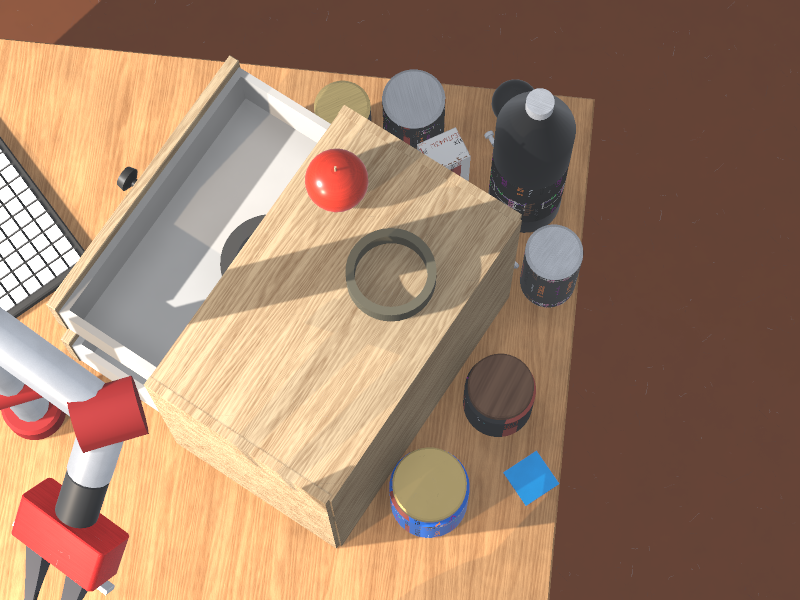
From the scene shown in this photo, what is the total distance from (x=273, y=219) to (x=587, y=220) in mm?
1317

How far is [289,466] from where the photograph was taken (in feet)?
6.452

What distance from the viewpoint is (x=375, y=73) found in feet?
11.005

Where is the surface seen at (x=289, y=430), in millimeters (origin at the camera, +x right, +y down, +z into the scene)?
(-112, 133, 1977)

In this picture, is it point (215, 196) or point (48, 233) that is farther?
point (48, 233)

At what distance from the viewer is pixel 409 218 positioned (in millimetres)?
2039

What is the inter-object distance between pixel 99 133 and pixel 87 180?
0.062 metres

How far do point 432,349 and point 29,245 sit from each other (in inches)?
23.01

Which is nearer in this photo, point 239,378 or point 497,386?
point 239,378

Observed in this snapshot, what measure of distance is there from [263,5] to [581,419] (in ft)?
2.996

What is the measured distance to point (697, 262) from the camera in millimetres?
3255

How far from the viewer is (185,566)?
2228 mm

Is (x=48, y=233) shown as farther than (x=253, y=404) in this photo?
Yes

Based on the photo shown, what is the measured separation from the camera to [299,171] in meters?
2.055

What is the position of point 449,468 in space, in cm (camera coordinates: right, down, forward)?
(5.5, 18.7, 215.4)

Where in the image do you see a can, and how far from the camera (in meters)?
(551, 265), 2.198 meters

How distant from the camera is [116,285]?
211.5 cm

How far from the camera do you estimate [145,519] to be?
224.4cm
